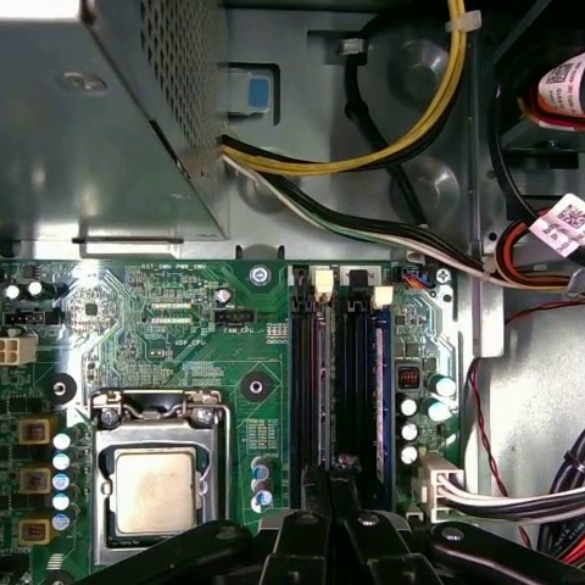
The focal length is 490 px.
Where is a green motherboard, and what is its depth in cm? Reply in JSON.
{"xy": [77, 386], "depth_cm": 18.4}
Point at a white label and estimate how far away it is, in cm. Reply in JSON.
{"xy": [560, 84], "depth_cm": 13.8}
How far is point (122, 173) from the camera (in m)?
0.102
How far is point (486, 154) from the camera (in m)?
0.202
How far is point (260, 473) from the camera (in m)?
0.186
